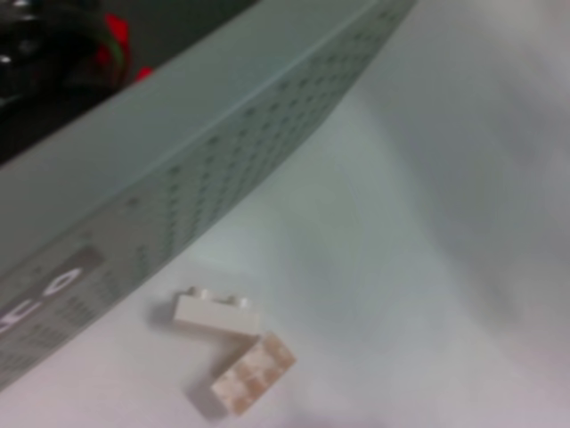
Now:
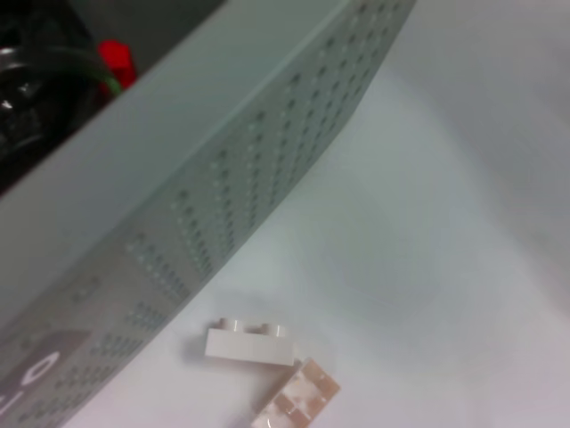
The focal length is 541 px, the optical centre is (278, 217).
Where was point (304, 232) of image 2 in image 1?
[274, 216]
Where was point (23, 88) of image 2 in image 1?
[23, 45]
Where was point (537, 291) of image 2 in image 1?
[476, 290]
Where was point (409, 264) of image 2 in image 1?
[367, 255]
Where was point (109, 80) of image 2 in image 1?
[113, 47]
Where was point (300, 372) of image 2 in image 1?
[260, 343]
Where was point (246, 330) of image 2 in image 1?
[214, 300]
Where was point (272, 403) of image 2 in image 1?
[232, 370]
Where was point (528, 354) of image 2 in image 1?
[464, 345]
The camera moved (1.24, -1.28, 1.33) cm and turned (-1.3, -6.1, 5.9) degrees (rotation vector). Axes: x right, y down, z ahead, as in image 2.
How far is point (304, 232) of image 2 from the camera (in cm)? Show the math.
Same point in image 1: (274, 216)
Lens distortion: small
Corrected for the turn = (274, 216) rotated by (1.3, 6.1, -5.9) degrees = (331, 201)
Parallax in y = 201 - 232 = -31 px
Pixels from centre = 201 - 217 = -16 px
Depth = (focal length * move down - pixels from centre * move ahead) / parallax = (541 * (-1.28) - (-16) * 1.33) / (-31) = (-692.48 - (-21.28)) / (-31) = -671.2 / (-31) = 21.7 cm
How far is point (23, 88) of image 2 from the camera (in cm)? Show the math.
Same point in image 1: (23, 45)
Lens distortion: small
Corrected for the turn = (23, 45) rotated by (1.3, 6.1, -5.9) degrees = (73, 63)
Parallax in x = 73 - 23 = 50 px
Pixels from centre = 73 - 278 = -205 px
Depth = (focal length * move right - pixels from centre * move ahead) / parallax = (541 * 1.24 - (-205) * 1.33) / 50 = (670.84 - (-272.65)) / 50 = 943.49 / 50 = 18.9 cm
